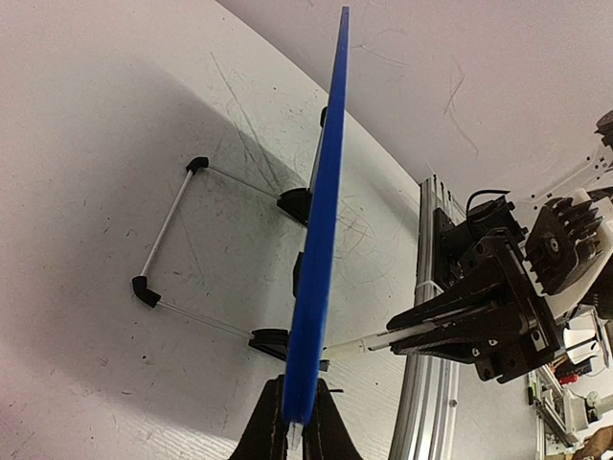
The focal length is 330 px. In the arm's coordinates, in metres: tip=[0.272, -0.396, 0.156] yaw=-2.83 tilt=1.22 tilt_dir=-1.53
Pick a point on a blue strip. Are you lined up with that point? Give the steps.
Blue strip: pixel (309, 311)
Spot straight below the gripper: (168, 410)
Gap right in the picture ≈ -0.027 m (measured parallel to the ground, though from here the point appears right of the landing spot)
Gap up in the picture ≈ 0.007 m
Picture right, in the arm's axes = (cos(yaw), sin(yaw)) = (cos(-2.83), sin(-2.83)) = (-0.952, -0.307)
Picture up, in the arm's axes = (-sin(yaw), cos(yaw)) = (0.307, -0.952)
Move = gap right × picture right + gap up × picture up = -0.027 × (-0.952, -0.307) + 0.007 × (0.307, -0.952) = (0.028, 0.002) m
Target = tip + move = (0.272, -0.396) + (0.028, 0.002) = (0.300, -0.394) m
Length of the move = √(0.028² + 0.002²) = 0.028 m
Lined up (within 0.02 m)? 0.028 ≥ 0.02, so no
